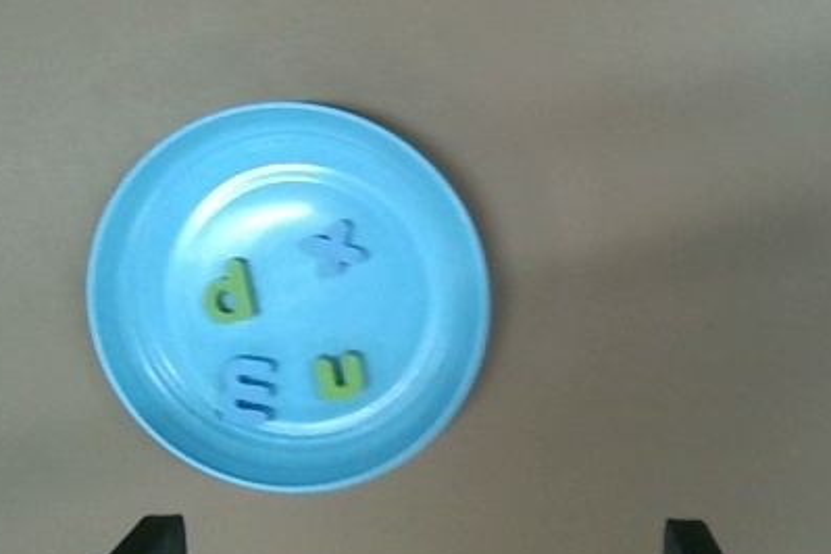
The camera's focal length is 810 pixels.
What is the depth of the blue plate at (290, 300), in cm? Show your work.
Actual size ≈ 20.0 cm
Edges: (88, 296), (488, 296)
Size in the image = 488 − 88 = 400 px
Depth = focal length × actual size ÷ size in the image = 810 × 20.0 ÷ 400 = 40.5 cm
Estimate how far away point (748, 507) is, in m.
0.458
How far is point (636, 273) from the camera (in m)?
0.434
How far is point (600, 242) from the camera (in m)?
0.431
